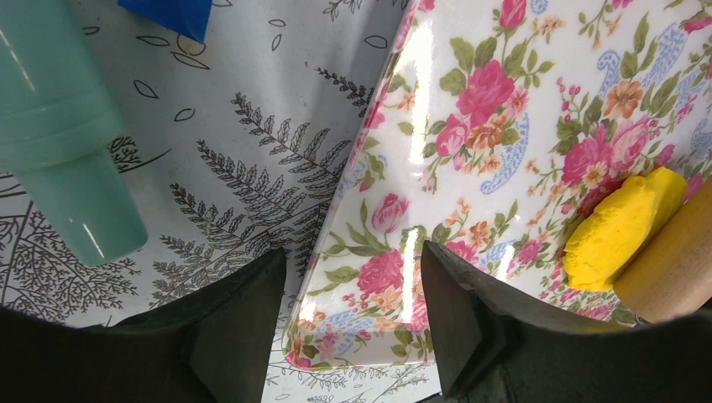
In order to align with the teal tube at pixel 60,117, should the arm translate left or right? left
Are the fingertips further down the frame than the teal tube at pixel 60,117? yes
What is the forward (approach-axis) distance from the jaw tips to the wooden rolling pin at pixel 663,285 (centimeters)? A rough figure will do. 2
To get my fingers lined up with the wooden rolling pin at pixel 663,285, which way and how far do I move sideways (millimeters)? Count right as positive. +189
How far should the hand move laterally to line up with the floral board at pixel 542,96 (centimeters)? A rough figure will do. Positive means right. +8
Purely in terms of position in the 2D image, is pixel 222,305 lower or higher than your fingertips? lower
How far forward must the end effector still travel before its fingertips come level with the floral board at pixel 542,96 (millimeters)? 56
